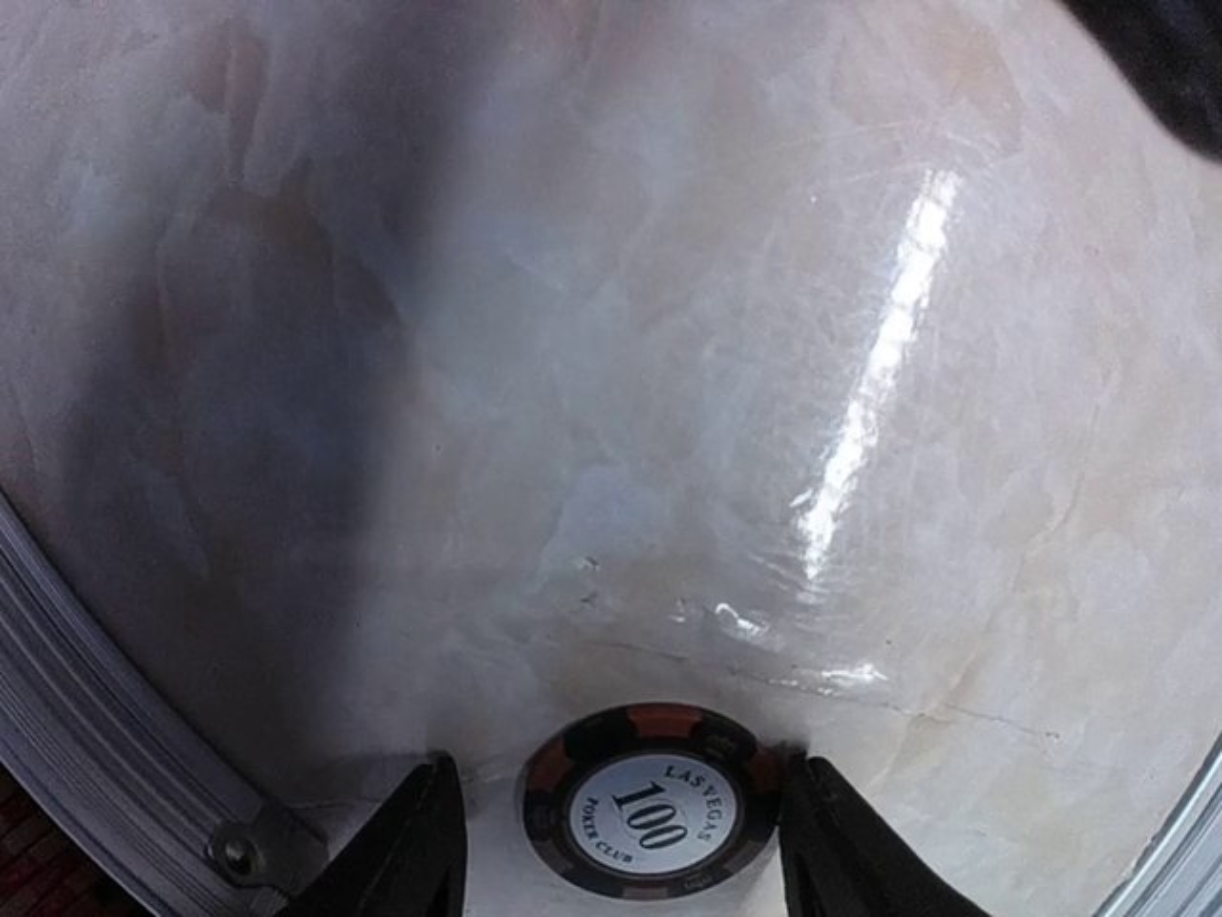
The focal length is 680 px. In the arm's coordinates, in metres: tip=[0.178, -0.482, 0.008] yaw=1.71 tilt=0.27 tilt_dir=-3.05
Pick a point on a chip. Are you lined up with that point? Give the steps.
Chip: pixel (652, 803)
Spot straight below the gripper: (621, 793)
Gap right in the image ≈ 0.005 m
Gap up in the image ≈ -0.003 m
Image right, in the arm's axes = (cos(yaw), sin(yaw)) = (cos(1.71), sin(1.71)) = (-0.139, 0.990)
Image up, in the arm's axes = (-sin(yaw), cos(yaw)) = (-0.990, -0.139)
Move = gap right · image right + gap up · image up = 0.005 · (-0.139, 0.990) + (-0.003) · (-0.990, -0.139) = (0.002, 0.005) m
Target = tip + move = (0.178, -0.482) + (0.002, 0.005) = (0.180, -0.477) m
Length of the move = √(0.002² + 0.005²) = 0.005 m
Lined up (within 0.02 m)? 0.005 < 0.02, so yes
